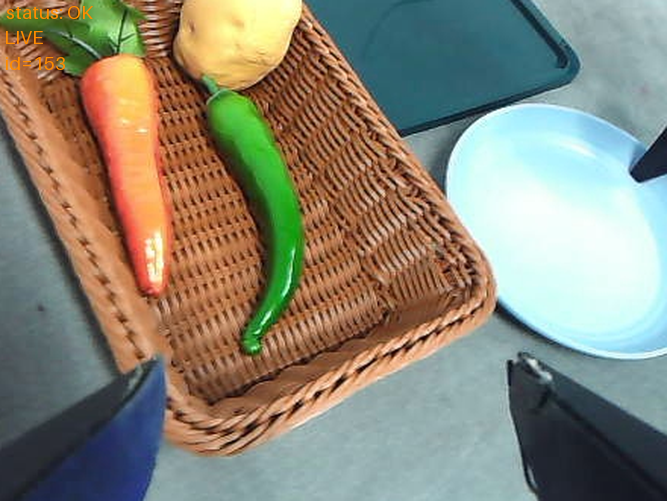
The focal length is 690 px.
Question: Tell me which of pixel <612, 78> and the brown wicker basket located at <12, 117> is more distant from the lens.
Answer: Pixel <612, 78>

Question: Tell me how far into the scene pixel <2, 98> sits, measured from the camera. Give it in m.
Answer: 0.337 m

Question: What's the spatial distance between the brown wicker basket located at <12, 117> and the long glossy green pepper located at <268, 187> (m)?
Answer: 0.132 m

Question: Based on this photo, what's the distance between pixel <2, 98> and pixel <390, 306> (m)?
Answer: 0.230 m

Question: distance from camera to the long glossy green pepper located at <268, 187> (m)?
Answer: 0.385 m

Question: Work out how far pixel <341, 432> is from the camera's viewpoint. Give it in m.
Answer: 0.369 m

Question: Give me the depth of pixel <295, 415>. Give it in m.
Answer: 0.299 m

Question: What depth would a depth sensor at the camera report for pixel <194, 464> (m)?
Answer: 0.340 m

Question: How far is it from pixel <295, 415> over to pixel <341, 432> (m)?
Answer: 0.077 m

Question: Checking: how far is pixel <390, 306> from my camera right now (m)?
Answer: 0.400 m

